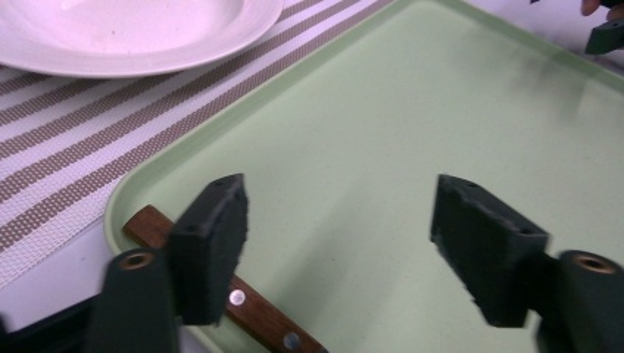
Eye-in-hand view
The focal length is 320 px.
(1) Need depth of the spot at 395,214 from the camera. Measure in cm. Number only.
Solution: 18.1
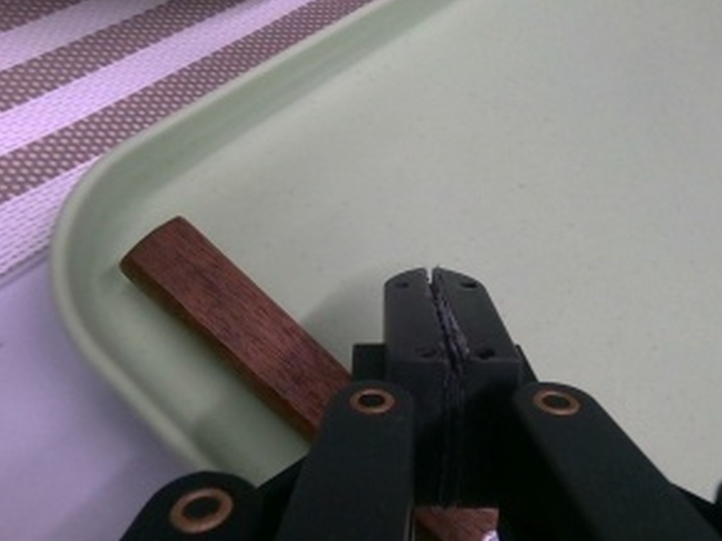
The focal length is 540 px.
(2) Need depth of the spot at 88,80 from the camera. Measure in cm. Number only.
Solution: 14.0
